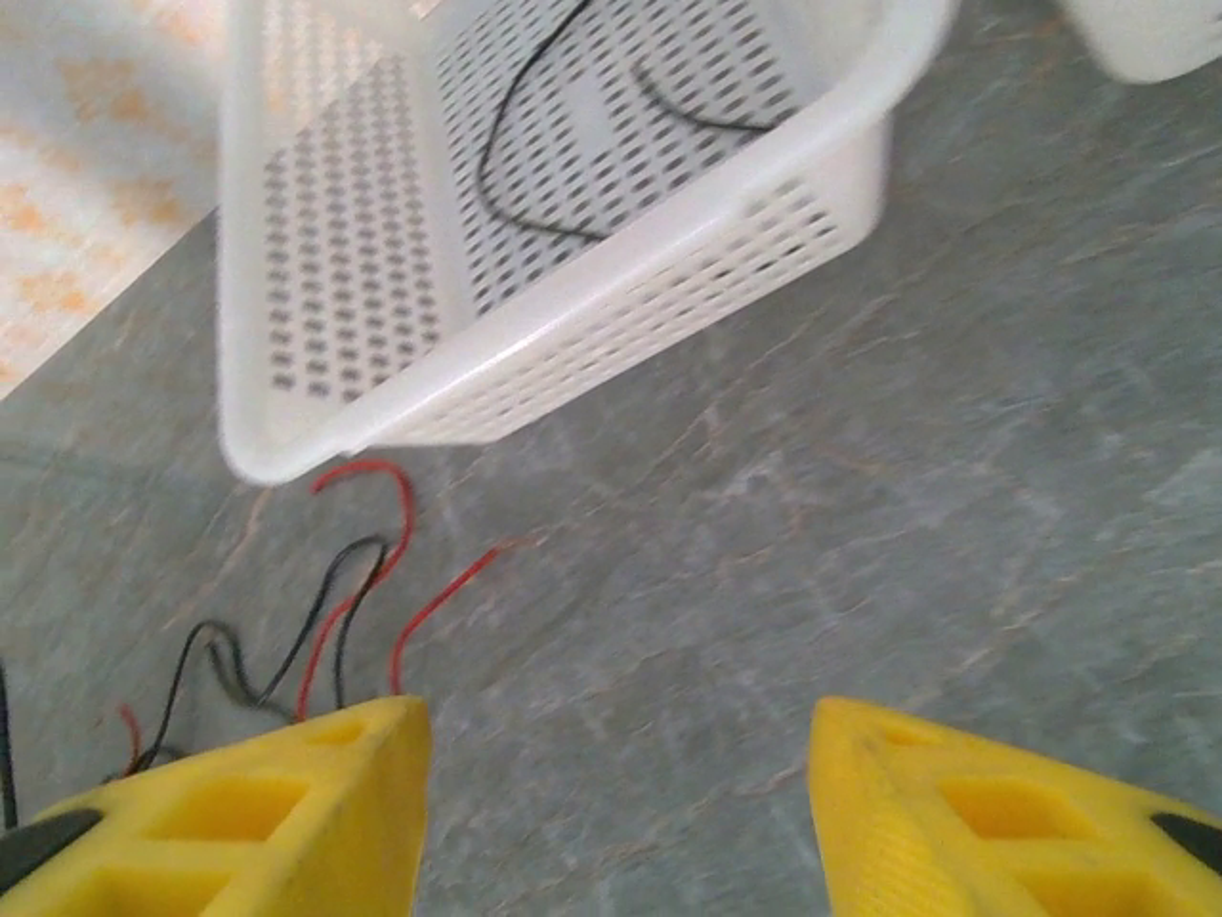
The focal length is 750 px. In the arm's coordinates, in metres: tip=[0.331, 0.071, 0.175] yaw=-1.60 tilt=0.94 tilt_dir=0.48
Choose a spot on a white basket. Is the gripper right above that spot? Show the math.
White basket: at (392, 316)
Going straight down, the gripper lands at: (928, 716)
Gap right in the picture ≈ -0.199 m
Gap up in the picture ≈ 0.172 m
Picture right, in the arm's axes = (cos(yaw), sin(yaw)) = (cos(-1.60), sin(-1.60)) = (-0.029, -1.000)
Picture up, in the arm's axes = (-sin(yaw), cos(yaw)) = (1.000, -0.029)
Move = gap right × picture right + gap up × picture up = -0.199 × (-0.029, -1.000) + 0.172 × (1.000, -0.029) = (0.178, 0.194) m
Target = tip + move = (0.331, 0.071) + (0.178, 0.194) = (0.509, 0.265) m
Length of the move = √(0.178² + 0.194²) = 0.263 m
Lined up (within 0.02 m)? 0.263 ≥ 0.02, so no
